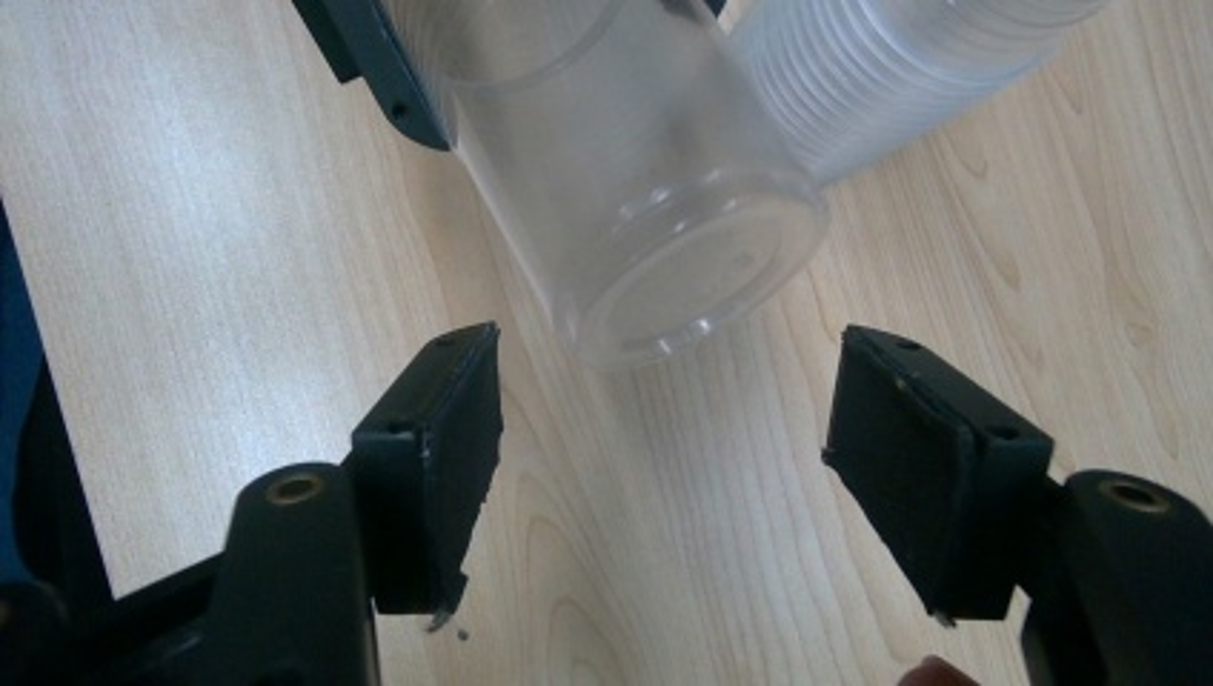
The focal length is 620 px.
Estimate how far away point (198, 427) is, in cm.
19.1
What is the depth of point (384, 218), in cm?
20.7
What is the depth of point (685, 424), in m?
0.226
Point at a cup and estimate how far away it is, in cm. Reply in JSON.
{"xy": [645, 184], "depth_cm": 9.5}
